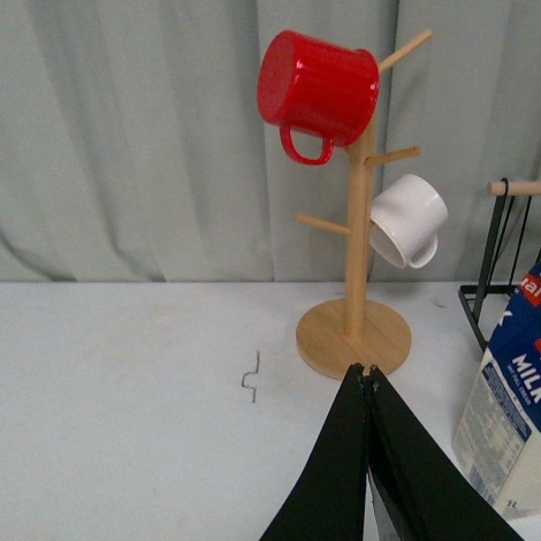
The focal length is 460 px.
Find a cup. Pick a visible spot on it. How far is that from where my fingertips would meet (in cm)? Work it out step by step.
Where the fingertips would meet: at (353, 368), depth ≈ 10.2 cm
Cup: at (317, 85), depth ≈ 31.6 cm
Forward = object depth - fingertip depth = 31.6 - 10.2 = 21.4 cm
Right of the fingertips ≈ -0.6 cm
Down from the fingertips ≈ -15.0 cm
Straight-line distance = √(forward² + right² + down²) = √(21.4² + (-0.6)² + (-15.0)²) = 26.1 cm
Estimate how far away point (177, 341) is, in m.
0.515
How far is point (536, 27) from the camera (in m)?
0.418
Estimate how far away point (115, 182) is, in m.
0.504
